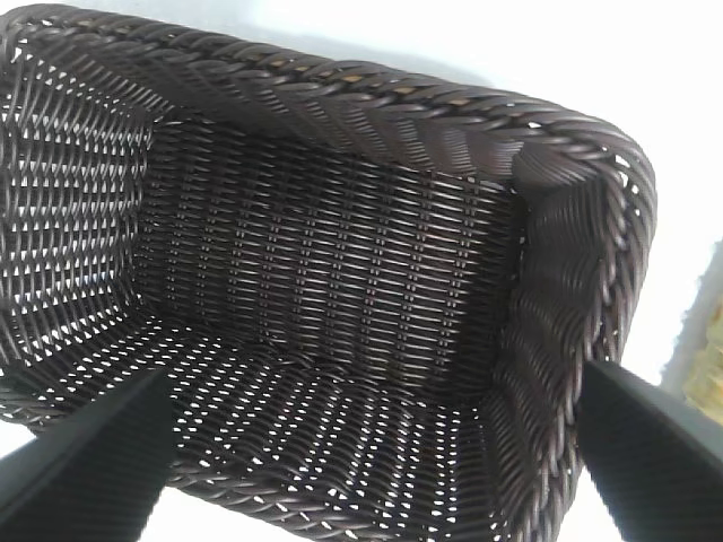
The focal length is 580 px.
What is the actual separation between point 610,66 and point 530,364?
15.9 centimetres

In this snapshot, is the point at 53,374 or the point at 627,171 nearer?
the point at 627,171

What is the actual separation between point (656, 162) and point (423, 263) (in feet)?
0.419

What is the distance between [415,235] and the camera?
0.307 meters

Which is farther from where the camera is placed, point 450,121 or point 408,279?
point 408,279

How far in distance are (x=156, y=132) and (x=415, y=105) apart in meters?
0.182

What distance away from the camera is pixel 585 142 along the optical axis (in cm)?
19.4

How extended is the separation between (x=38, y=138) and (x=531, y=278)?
23.7cm

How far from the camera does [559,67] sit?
0.980ft

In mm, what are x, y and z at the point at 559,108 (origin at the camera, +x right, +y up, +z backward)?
(66, 51, -199)

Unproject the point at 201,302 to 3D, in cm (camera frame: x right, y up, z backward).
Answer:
(-9.3, -2.5, -33.1)

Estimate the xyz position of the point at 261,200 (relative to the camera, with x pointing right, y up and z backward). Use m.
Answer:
(-0.057, 0.032, -0.321)

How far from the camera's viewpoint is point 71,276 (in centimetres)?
30.5

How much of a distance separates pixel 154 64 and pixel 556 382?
8.03 inches

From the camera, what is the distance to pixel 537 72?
300mm

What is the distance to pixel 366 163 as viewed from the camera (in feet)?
1.010

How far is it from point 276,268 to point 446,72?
14.0cm

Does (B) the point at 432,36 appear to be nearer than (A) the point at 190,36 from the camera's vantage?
No

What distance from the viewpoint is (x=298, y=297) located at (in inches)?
12.65

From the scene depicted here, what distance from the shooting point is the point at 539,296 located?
26.0 centimetres

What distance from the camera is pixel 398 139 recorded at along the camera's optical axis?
0.841ft
